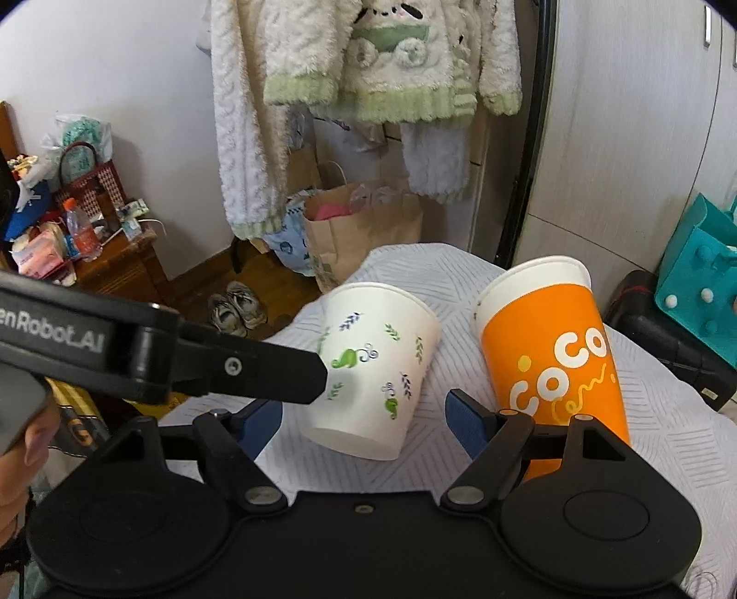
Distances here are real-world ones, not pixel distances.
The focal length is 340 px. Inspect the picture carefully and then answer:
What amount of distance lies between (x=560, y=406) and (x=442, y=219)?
96.5 cm

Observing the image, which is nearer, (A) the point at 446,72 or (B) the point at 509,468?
(B) the point at 509,468

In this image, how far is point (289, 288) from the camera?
4.260 ft

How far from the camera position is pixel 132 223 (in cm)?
72.0

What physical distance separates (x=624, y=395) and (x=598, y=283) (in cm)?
62.9

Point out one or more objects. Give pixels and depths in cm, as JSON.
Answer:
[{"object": "orange cup", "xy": [553, 360], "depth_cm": 14.7}]

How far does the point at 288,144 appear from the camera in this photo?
0.69 meters

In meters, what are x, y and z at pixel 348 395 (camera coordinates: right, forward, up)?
(-0.007, 0.157, -0.035)

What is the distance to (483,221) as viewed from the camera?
985 millimetres

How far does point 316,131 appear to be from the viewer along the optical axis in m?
1.11

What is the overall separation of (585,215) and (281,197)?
2.285ft

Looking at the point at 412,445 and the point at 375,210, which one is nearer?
the point at 412,445

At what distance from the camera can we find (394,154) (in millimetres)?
1016

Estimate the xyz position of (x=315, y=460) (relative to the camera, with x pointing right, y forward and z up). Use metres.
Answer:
(-0.027, 0.185, -0.081)

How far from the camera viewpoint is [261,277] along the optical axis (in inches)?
53.06

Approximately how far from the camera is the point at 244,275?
1.36m

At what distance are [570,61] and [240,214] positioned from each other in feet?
2.56

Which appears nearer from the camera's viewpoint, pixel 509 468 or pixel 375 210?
pixel 509 468
